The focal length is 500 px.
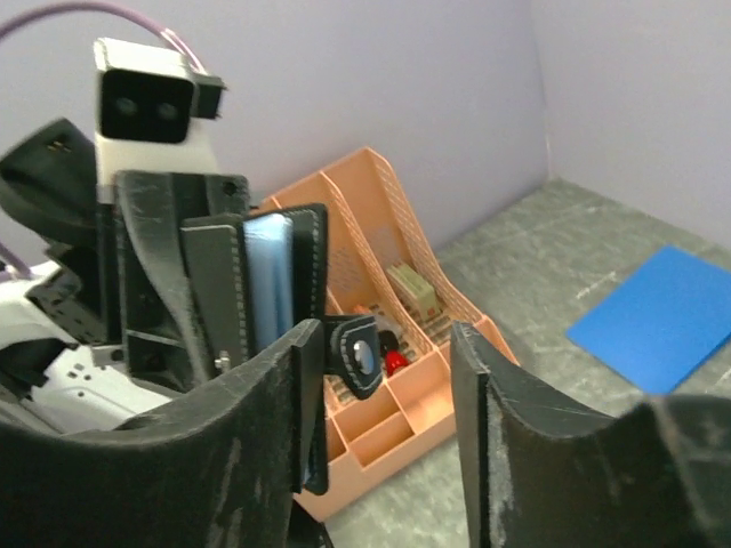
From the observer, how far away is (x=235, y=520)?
82mm

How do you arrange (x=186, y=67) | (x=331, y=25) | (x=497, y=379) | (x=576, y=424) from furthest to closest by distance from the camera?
(x=331, y=25) → (x=186, y=67) → (x=497, y=379) → (x=576, y=424)

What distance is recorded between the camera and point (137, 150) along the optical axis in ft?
0.827

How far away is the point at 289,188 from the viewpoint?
0.740 metres

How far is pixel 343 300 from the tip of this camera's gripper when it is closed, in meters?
0.719

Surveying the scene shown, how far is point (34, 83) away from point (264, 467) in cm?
69.3

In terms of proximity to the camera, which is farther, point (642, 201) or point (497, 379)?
point (642, 201)

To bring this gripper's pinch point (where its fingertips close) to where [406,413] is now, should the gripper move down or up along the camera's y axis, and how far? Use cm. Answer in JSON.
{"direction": "down", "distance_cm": 17.1}

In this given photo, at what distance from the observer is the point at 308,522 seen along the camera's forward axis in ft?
2.055

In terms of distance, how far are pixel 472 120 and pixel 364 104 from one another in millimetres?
217

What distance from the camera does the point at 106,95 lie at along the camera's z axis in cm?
23.3

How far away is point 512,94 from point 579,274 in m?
0.364

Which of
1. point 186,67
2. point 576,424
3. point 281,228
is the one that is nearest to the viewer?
point 576,424

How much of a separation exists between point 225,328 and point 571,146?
90.2cm

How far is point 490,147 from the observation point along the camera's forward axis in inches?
36.71

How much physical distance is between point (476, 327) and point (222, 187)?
18.88 inches

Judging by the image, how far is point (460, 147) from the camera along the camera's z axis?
0.903m

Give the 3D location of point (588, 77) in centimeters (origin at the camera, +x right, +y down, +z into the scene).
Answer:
(37.5, -33.1, 79.9)

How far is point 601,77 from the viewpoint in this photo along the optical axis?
77.5cm

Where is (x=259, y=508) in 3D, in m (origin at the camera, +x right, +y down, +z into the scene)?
(-0.020, 0.044, 0.095)

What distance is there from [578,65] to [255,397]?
2.917 feet

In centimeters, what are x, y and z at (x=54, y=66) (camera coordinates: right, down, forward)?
(-37.2, -24.9, 61.9)

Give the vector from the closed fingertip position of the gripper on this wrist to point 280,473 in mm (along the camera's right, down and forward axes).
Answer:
(-25, 26, -39)

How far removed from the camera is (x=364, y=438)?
631mm

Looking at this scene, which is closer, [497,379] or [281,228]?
[497,379]

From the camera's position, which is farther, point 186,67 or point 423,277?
point 423,277

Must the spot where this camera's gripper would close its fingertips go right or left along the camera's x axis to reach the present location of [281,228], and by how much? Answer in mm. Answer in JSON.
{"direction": "left", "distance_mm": 38}
